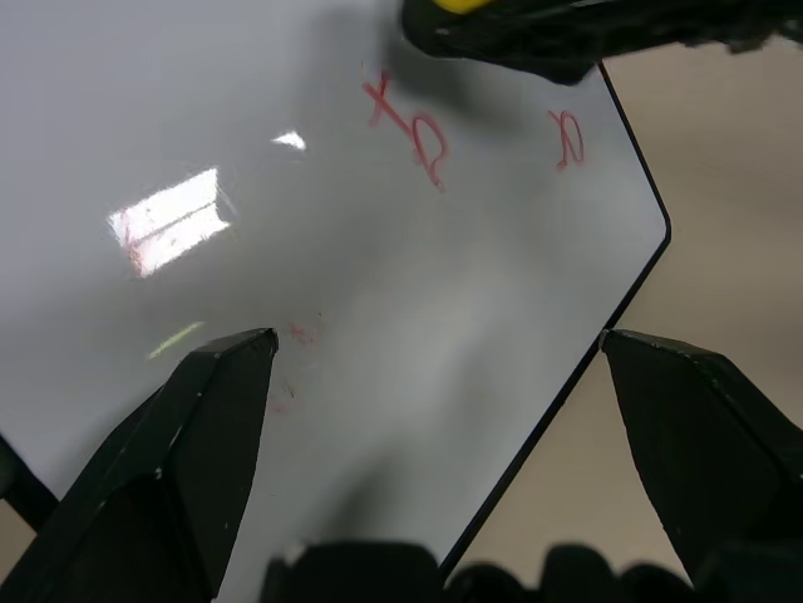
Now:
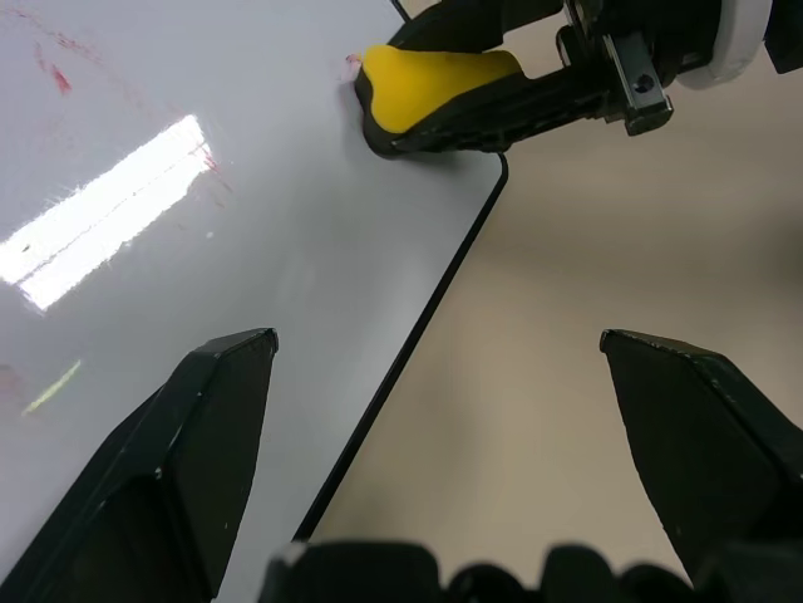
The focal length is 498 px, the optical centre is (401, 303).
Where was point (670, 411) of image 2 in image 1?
on the gripper
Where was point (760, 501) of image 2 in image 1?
on the gripper
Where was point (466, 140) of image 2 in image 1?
moved
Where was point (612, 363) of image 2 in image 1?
on the gripper
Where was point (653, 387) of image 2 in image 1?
on the gripper
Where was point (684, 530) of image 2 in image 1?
on the gripper
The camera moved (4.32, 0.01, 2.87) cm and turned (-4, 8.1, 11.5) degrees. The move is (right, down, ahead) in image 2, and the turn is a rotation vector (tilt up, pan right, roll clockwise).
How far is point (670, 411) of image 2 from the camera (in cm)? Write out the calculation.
Match in image 1: it moves with the camera, so can't triangulate
Depth by eye ≈ 7.9 cm
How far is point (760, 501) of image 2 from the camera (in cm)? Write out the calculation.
Match in image 1: it moves with the camera, so can't triangulate
Depth by eye ≈ 6.1 cm
